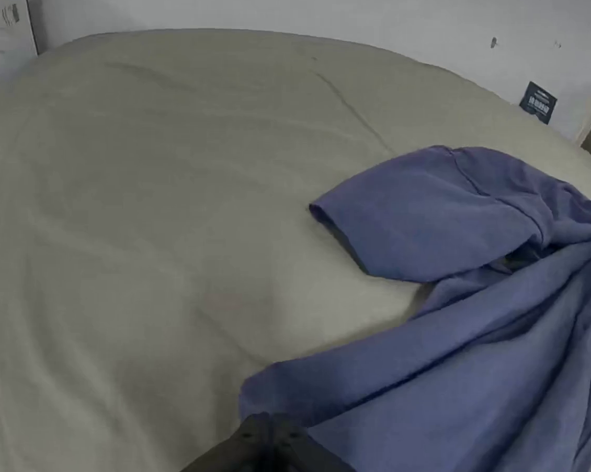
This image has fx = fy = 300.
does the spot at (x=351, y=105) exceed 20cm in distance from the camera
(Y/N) Y
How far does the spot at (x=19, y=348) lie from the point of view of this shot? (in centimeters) Estimated at 11.8cm.
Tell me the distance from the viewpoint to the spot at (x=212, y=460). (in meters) Around 0.065m.
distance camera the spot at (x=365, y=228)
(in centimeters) Maybe 20.3cm.
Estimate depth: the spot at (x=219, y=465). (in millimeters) Its depth is about 64mm.
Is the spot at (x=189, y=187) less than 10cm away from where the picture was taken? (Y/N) N
